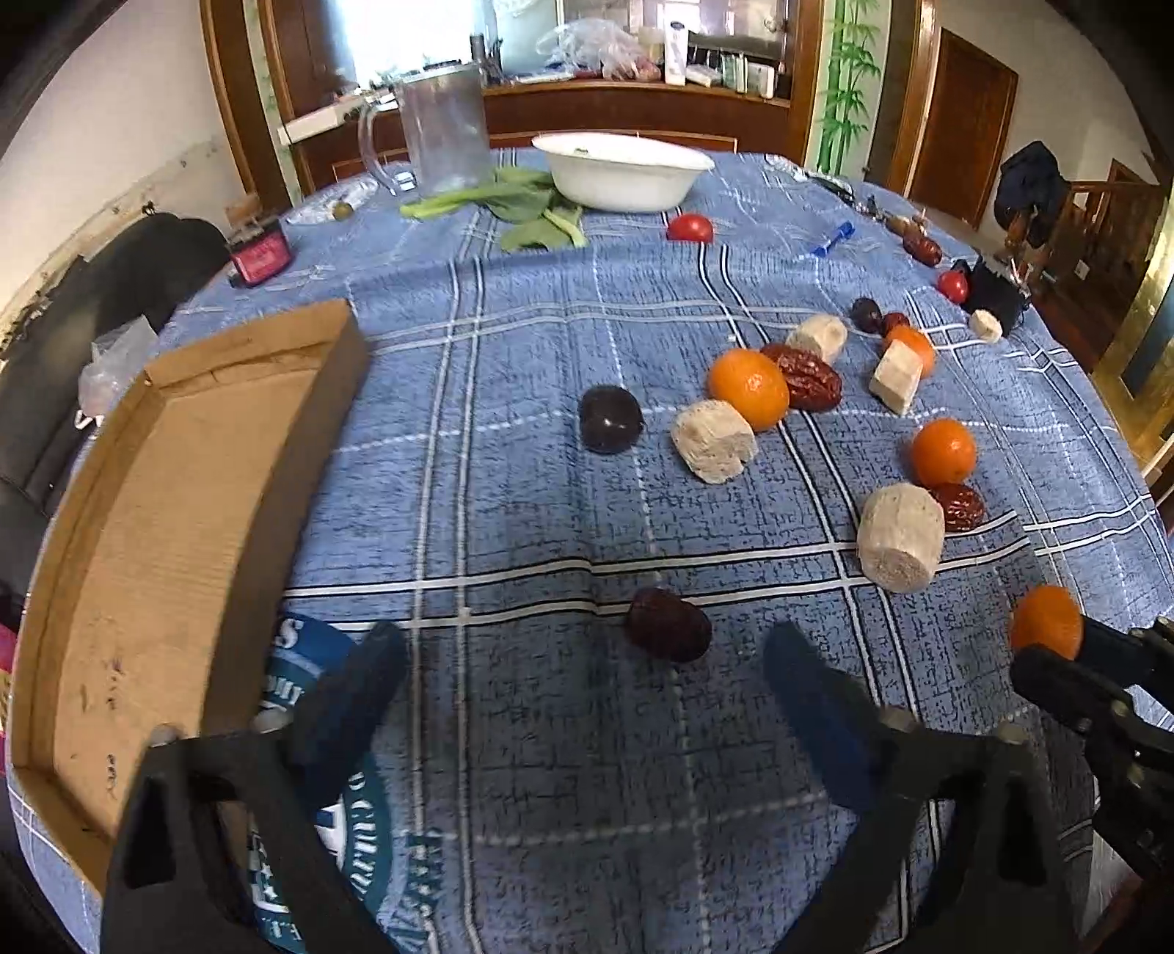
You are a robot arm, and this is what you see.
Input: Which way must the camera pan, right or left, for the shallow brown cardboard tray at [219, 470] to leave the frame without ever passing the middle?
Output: right
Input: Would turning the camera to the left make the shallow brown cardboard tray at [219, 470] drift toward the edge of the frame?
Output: no
